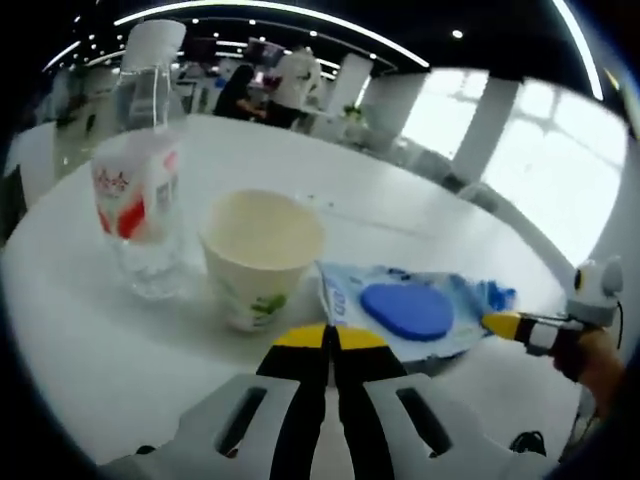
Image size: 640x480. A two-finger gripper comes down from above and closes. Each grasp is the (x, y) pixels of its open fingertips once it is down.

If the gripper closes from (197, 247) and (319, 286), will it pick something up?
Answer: Yes

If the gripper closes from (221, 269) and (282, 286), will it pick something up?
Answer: No

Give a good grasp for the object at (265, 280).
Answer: [[196, 247], [319, 273]]

